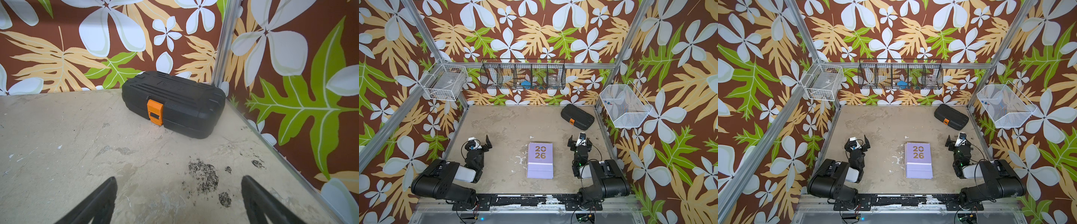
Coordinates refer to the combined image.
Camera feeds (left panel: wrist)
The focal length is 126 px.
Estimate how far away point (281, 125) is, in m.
0.292
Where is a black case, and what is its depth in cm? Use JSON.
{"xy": [173, 104], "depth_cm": 25.3}
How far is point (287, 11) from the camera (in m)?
0.261
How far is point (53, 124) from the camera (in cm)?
28.8
